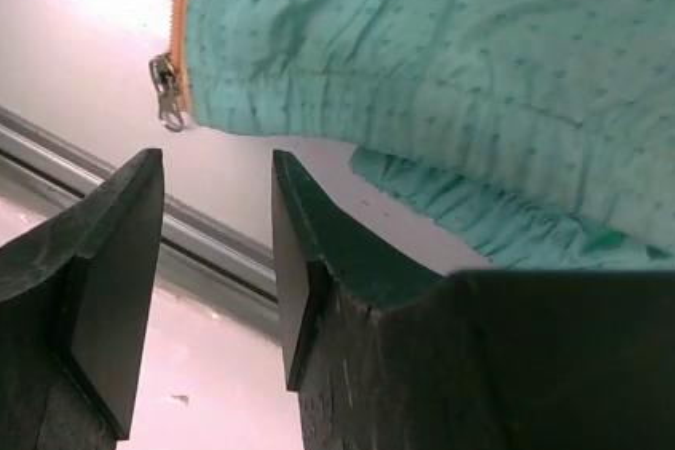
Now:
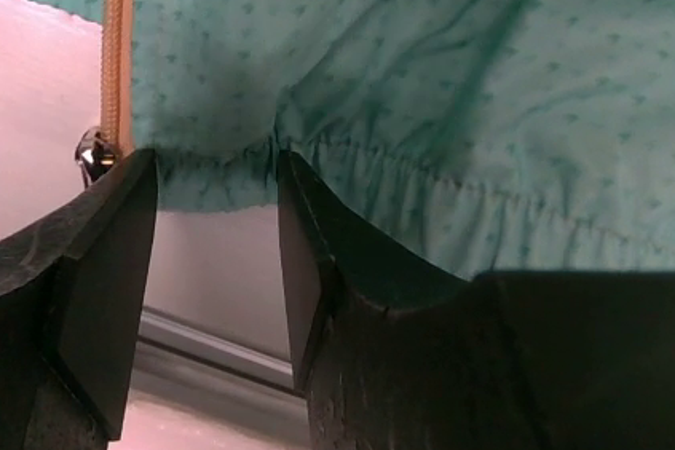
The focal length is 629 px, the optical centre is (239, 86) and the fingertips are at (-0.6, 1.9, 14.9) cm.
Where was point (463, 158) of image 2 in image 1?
[444, 59]
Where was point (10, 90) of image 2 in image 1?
[108, 15]
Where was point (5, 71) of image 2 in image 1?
out of view
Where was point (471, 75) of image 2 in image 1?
[450, 0]
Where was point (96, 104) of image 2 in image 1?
[167, 28]
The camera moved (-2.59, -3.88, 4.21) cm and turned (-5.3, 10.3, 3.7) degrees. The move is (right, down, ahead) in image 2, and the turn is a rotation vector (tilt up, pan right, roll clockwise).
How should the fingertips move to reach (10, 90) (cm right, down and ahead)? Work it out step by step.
In image 1: (108, 15)
Lens distortion: small
With the camera's turn undone = (108, 15) rotated by (5.3, -10.3, -3.7) degrees = (-26, -38)
Disparity in y = -38 - 90 = -128 px
Pixels from centre = -38 - 86 = -124 px
Depth = (focal length * move down - pixels from centre * move ahead) / disparity = (629 * (-3.88) - (-124) * 4.21) / (-128) = (-2440.52 - (-522.04)) / (-128) = -1918.48 / (-128) = 15.0 cm
Right of the camera = (x - centre x) * depth / focal length = (10 - 239) * 15.0 / 629 = -5.5 cm
Down from the camera = (y - centre y) * depth / focal length = (90 - 86) * 15.0 / 629 = 0.1 cm
From the fingertips = (right, down, depth) - fingertips = (-5.5, 0.1, 15.0) - (-0.6, 1.9, 14.9) = (-4.9, -1.8, 0.1) cm
Between the fingers? maybe
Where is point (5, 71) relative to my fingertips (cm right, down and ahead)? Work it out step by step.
In image 1: out of view, so can't triangulate
Depth ≈ 14.8 cm
Right of the camera = (x - centre x) * depth / focal length = (5 - 239) * 14.8 / 629 = -5.5 cm
Down from the camera = (y - centre y) * depth / focal length = (71 - 86) * 14.8 / 629 = -0.4 cm
From the fingertips = (right, down, depth) - fingertips = (-5.5, -0.4, 14.8) - (-0.6, 1.9, 14.9) = (-4.9, -2.3, -0.1) cm
Between the fingers? no
